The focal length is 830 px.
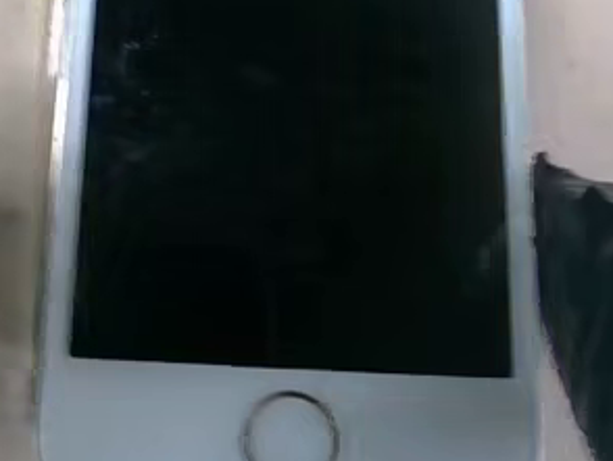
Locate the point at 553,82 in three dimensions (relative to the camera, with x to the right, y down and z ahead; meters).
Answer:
(0.034, -0.021, 0.121)

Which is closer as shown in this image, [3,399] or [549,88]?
[3,399]

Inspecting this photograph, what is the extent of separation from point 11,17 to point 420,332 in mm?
66

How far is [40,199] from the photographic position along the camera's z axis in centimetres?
10.4

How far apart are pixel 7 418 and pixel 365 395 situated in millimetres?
43

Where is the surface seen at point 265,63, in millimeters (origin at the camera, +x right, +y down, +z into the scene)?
(-5, -20, 98)

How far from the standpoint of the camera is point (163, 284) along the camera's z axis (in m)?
0.093

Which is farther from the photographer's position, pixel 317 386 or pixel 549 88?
pixel 549 88

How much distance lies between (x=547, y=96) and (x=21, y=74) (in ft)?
0.238

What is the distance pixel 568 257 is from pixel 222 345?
40 millimetres

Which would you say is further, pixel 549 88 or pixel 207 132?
pixel 549 88

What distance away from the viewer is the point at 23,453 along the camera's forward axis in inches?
3.93

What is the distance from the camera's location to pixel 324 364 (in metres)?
0.096

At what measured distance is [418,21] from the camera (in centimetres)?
10.3

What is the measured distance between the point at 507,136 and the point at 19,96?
6.2 cm

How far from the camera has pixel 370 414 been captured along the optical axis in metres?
0.097

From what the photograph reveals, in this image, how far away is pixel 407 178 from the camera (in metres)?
0.100

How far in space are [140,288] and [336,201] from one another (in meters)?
0.025

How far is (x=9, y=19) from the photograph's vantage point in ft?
0.347

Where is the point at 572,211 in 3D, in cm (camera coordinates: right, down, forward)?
(2.9, -0.2, 9.7)

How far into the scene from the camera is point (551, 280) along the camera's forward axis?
10.2cm
